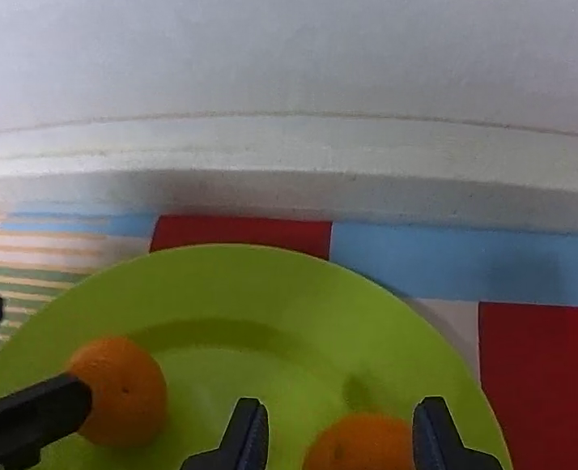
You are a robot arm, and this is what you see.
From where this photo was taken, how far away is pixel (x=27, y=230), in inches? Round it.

about 10in

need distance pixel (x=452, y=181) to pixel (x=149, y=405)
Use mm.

about 151mm

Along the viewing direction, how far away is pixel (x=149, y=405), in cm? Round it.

about 16cm

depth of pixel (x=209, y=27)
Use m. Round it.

about 0.19m

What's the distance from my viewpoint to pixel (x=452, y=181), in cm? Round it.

about 20cm

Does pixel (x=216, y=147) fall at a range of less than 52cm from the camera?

yes

